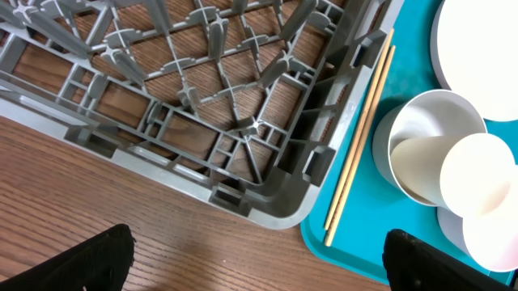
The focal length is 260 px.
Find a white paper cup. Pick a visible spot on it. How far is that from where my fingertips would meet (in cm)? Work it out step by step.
Where the fingertips would meet: pixel (256, 239), depth ≈ 9.5 cm
White paper cup: pixel (454, 169), depth ≈ 22.1 cm
Ahead = object depth − fingertip depth = 22.1 − 9.5 = 12.6 cm
Right of the fingertips ≈ 16.7 cm
Down from the fingertips ≈ -1.4 cm
Distance = √(ahead² + right² + down²) = √(12.6² + 16.7² + (-1.4)²) = 21.0 cm
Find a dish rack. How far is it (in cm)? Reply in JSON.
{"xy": [270, 197], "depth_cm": 22.6}
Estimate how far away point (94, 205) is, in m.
0.254
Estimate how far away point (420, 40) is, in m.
0.309
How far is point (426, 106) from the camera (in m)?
0.289
